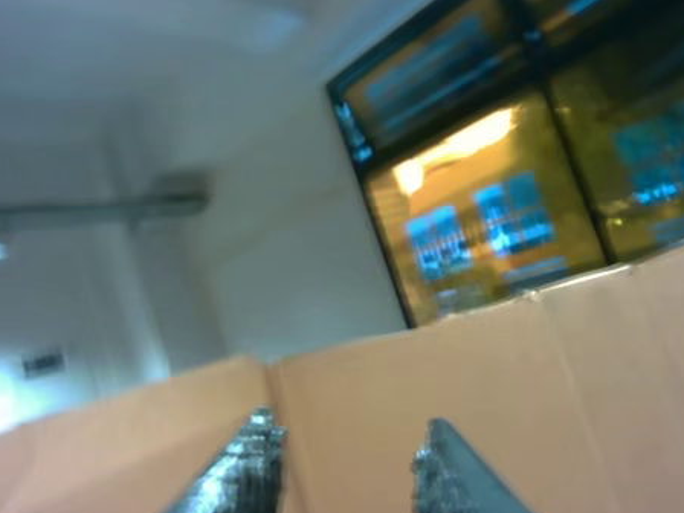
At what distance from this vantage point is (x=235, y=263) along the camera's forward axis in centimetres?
460.5

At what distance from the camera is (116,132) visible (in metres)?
4.461

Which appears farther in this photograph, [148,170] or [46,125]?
[148,170]

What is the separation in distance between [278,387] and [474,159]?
8.177 feet

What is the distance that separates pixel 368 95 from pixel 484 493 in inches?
153.44

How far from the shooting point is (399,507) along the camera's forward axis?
95.7 centimetres

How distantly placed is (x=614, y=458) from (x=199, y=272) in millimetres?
4677

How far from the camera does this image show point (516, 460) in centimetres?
78.8

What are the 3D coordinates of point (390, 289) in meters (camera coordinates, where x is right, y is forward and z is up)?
(0.349, 3.559, -0.236)

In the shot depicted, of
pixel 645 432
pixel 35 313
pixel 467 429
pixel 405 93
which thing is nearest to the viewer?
pixel 645 432

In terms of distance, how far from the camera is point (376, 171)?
3781 mm

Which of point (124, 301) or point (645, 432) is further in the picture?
point (124, 301)

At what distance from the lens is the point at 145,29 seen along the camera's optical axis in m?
3.152

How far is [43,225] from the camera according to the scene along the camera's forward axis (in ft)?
13.649

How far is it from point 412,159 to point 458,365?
9.430 ft

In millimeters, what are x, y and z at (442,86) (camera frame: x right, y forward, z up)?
(687, 3367, 1164)

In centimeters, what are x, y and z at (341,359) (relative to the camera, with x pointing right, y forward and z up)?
(0.0, 104.8, -21.8)

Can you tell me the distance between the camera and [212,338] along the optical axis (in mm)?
4981

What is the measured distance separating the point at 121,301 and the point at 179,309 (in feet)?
1.744

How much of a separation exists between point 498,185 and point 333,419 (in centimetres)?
248.7

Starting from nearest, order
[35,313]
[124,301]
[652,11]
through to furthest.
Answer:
1. [652,11]
2. [35,313]
3. [124,301]

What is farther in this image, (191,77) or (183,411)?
(191,77)

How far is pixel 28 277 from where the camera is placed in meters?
4.311
